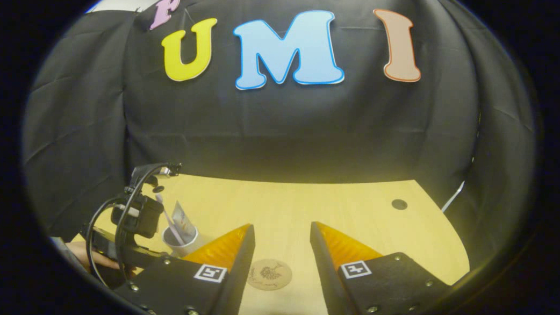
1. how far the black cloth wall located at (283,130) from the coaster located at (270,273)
roughly 0.436 m
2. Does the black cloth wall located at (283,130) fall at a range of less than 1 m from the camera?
yes
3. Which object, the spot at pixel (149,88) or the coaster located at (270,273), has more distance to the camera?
the spot at pixel (149,88)
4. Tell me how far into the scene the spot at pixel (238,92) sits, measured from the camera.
roughly 0.505 m
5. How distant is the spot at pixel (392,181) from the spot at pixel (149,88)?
roughly 1.055 m
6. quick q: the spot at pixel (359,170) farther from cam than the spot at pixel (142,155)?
no
